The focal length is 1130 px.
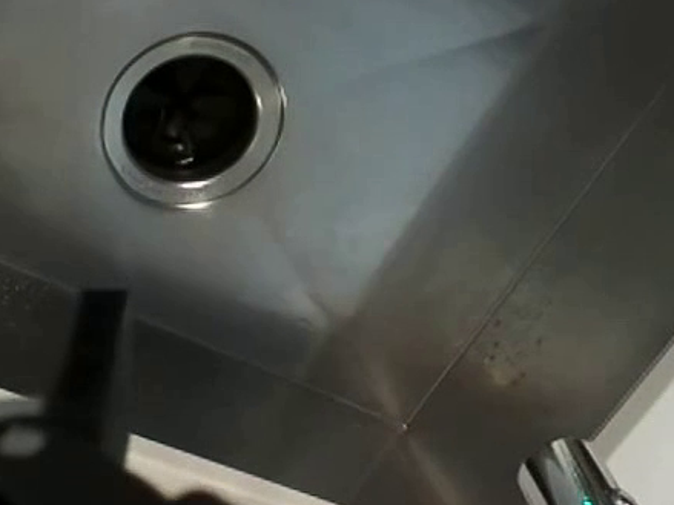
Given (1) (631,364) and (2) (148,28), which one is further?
(1) (631,364)

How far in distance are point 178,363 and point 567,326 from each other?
27.9 centimetres

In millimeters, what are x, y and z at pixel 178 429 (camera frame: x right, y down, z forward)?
(-105, 116, 738)

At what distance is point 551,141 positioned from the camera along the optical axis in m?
0.829

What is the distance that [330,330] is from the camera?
0.845 meters

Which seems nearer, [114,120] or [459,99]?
[114,120]

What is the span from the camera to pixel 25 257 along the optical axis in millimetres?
719

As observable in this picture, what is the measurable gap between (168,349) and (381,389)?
188 millimetres

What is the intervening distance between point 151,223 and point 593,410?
32.3cm

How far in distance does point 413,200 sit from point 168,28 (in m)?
0.229

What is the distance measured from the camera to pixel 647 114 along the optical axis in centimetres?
84.0

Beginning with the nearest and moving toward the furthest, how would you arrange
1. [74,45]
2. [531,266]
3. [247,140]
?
[74,45]
[247,140]
[531,266]

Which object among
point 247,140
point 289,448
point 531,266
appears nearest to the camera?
point 247,140

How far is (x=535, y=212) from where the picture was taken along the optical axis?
85.7 cm

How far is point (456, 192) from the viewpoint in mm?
823

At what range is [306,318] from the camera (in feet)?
2.723

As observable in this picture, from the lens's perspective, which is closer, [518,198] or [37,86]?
[37,86]

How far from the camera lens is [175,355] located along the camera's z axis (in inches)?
30.99

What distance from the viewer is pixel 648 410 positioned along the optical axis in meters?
0.748

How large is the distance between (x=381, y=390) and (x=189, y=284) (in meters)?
0.197

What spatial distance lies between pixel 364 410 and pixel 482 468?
10.4cm

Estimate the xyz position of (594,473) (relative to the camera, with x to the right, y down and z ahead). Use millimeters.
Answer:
(82, 71, 377)

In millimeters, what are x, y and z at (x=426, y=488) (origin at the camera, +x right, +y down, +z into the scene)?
(64, 175, 852)
